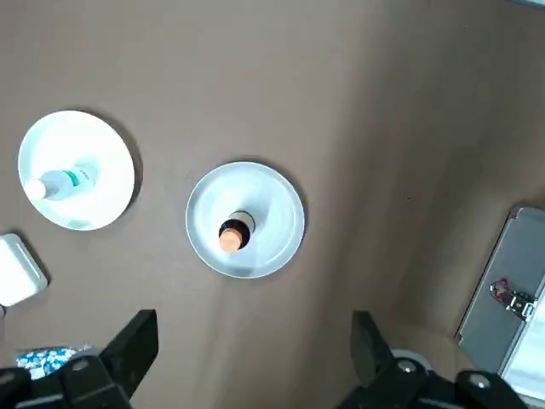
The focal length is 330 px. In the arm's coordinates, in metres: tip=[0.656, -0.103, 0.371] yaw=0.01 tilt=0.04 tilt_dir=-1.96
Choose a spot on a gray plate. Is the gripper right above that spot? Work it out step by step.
Gray plate: at (274, 188)
Where the gripper would land: (276, 203)
Offset right in the picture ≈ -0.003 m
Offset up in the picture ≈ 0.023 m
Picture right, in the arm's axes = (cos(yaw), sin(yaw)) = (cos(0.01), sin(0.01)) = (1.000, 0.010)
Picture up, in the arm's axes = (-sin(yaw), cos(yaw)) = (-0.010, 1.000)
Move = offset right × picture right + offset up × picture up = -0.003 × (1.000, 0.010) + 0.023 × (-0.010, 1.000) = (-0.003, 0.023) m
New position = tip + move = (0.656, -0.103) + (-0.003, 0.023) = (0.653, -0.080) m
Distance to move = √((-0.003)² + 0.023²) = 0.023 m
Lined up (within 0.02 m)? 0.023 ≥ 0.02, so no
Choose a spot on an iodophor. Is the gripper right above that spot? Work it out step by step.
Iodophor: at (238, 231)
Where the gripper would land: (276, 203)
Offset right in the picture ≈ -0.048 m
Offset up in the picture ≈ -0.025 m
Picture right, in the arm's axes = (cos(yaw), sin(yaw)) = (cos(0.01), sin(0.01)) = (1.000, 0.010)
Picture up, in the arm's axes = (-sin(yaw), cos(yaw)) = (-0.010, 1.000)
Move = offset right × picture right + offset up × picture up = -0.048 × (1.000, 0.010) + (-0.025) × (-0.010, 1.000) = (-0.048, -0.025) m
New position = tip + move = (0.656, -0.103) + (-0.048, -0.025) = (0.608, -0.128) m
Distance to move = √((-0.048)² + (-0.025)²) = 0.054 m
Lined up (within 0.02 m)? 0.054 ≥ 0.02, so no
